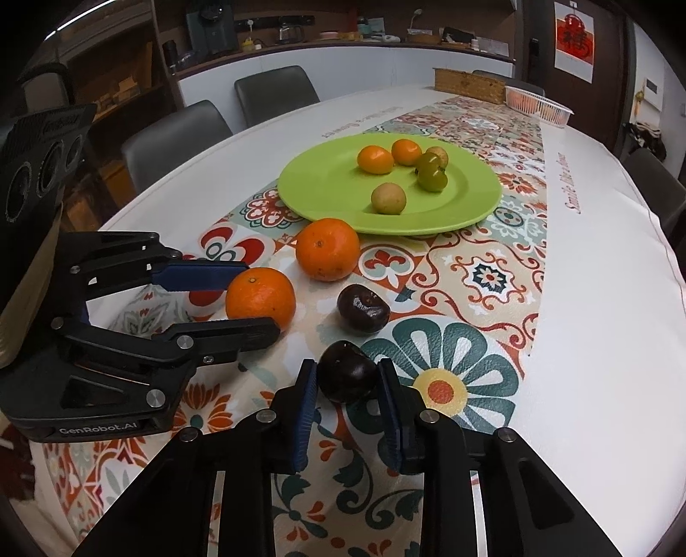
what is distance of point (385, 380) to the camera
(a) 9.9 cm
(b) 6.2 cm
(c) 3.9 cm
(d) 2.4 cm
(a) 9.9 cm
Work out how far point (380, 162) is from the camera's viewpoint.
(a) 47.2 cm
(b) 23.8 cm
(b) 23.8 cm
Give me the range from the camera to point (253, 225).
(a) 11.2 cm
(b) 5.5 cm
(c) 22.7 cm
(c) 22.7 cm
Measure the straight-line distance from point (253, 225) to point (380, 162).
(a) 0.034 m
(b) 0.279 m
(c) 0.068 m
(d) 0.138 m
(d) 0.138 m
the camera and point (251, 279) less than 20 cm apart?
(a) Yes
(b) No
(a) Yes
